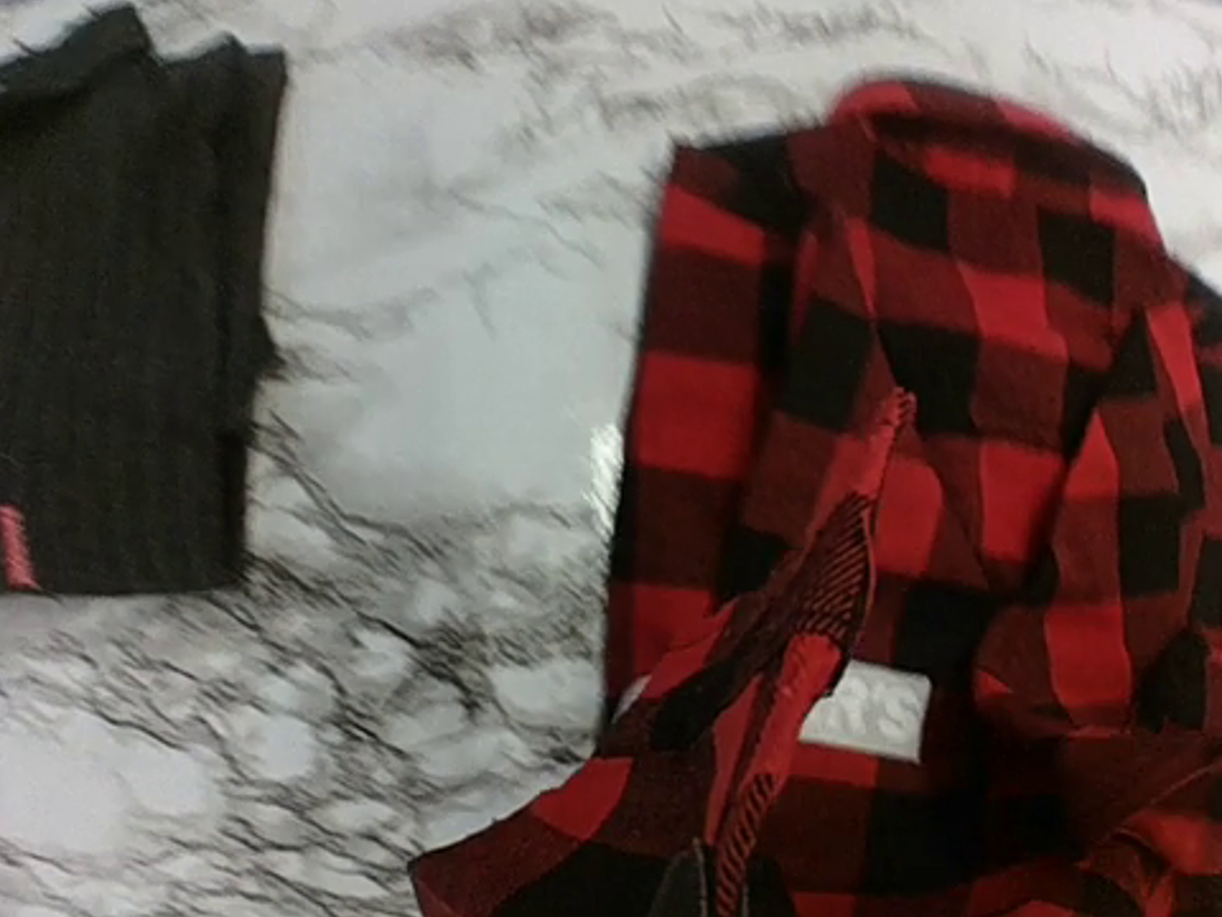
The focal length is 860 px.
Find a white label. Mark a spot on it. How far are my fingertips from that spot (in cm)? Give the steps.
Where the fingertips would meet: pixel (726, 892), depth ≈ 9.3 cm
White label: pixel (869, 714), depth ≈ 26.7 cm
Ahead = object depth − fingertip depth = 26.7 − 9.3 = 17.4 cm
Right of the fingertips ≈ 4.8 cm
Down from the fingertips ≈ 3.4 cm
Total distance = √(ahead² + right² + down²) = √(17.4² + 4.8² + 3.4²) = 18.4 cm
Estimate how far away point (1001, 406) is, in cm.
29.2
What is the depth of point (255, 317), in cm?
25.5
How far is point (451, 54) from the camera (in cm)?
31.3
